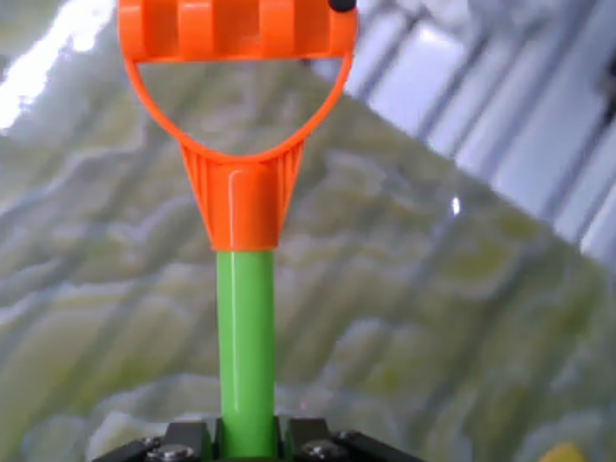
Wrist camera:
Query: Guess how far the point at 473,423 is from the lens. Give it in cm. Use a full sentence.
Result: The estimated depth of the point at 473,423 from the camera is 40.5 cm.
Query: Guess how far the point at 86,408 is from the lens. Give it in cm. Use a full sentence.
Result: The estimated depth of the point at 86,408 from the camera is 39.2 cm.
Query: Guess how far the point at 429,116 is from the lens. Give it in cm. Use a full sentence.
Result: The estimated depth of the point at 429,116 from the camera is 43.7 cm.
